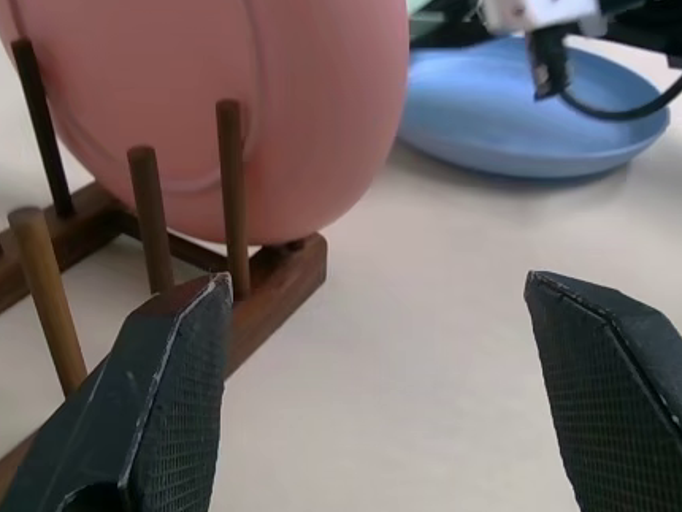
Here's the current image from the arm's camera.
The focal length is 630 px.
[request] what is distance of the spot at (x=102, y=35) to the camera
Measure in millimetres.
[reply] Roughly 221 mm.
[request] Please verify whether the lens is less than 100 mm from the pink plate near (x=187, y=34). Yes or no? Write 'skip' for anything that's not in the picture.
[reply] no
